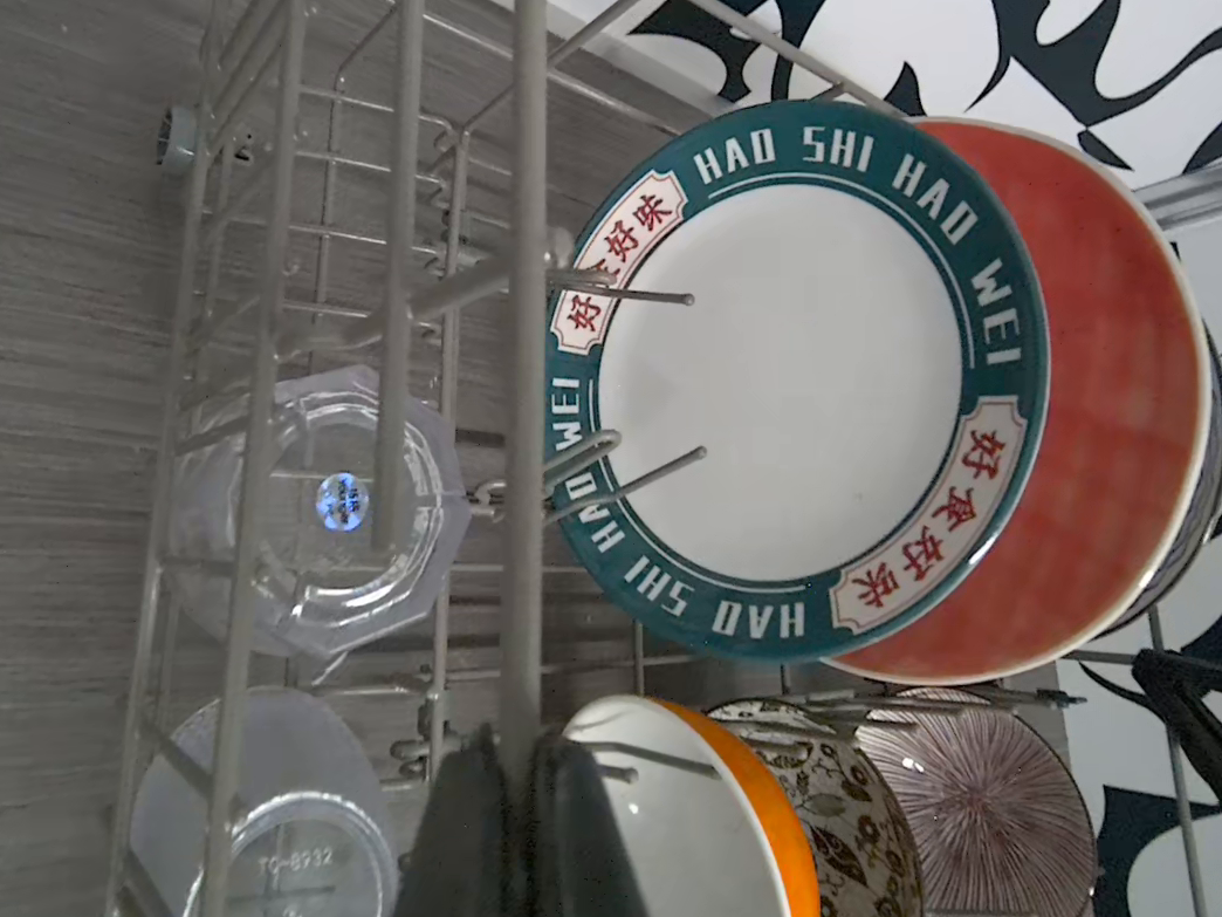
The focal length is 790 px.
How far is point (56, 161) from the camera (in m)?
0.296
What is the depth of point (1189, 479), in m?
0.255
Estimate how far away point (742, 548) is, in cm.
29.4
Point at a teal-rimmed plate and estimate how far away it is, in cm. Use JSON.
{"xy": [850, 362], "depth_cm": 29.0}
